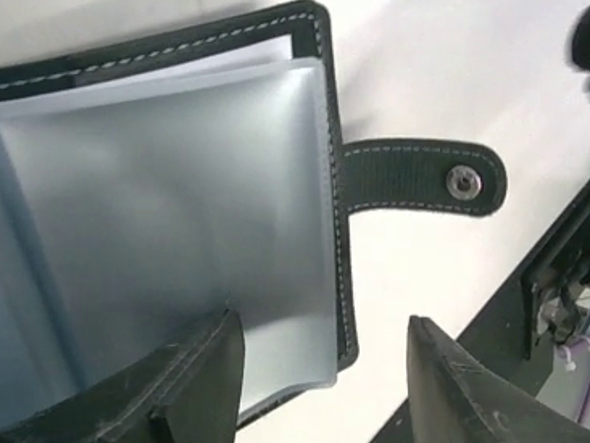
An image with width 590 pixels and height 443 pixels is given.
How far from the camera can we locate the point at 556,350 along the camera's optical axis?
1.384 feet

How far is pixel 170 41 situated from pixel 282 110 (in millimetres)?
27

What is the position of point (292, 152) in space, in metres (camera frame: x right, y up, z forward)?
(0.000, 0.016, 0.145)

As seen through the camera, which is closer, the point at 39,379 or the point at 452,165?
the point at 39,379

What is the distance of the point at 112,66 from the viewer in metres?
0.123

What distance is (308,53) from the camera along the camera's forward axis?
14.4 centimetres

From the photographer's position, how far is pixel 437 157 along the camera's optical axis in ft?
0.553

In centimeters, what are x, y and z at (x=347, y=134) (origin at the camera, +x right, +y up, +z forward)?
(1.6, 2.7, 19.7)

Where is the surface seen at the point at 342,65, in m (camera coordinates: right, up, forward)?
(0.014, 0.045, 0.186)

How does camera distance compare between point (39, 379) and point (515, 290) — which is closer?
point (39, 379)

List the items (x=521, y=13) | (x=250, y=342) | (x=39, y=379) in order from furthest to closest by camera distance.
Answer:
(x=521, y=13), (x=250, y=342), (x=39, y=379)

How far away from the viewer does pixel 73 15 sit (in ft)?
0.414

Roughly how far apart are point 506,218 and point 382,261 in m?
0.104

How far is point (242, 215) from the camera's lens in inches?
5.75

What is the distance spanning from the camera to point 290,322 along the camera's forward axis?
0.541 ft

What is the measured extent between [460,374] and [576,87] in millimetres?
276

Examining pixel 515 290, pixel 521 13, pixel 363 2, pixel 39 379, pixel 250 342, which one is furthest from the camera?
pixel 515 290

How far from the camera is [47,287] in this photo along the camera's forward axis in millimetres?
127

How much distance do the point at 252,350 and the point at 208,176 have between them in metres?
0.050

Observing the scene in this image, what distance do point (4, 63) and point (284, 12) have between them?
5.7cm

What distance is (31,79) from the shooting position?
117 mm

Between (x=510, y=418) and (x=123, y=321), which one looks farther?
(x=123, y=321)

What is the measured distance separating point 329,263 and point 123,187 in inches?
2.24
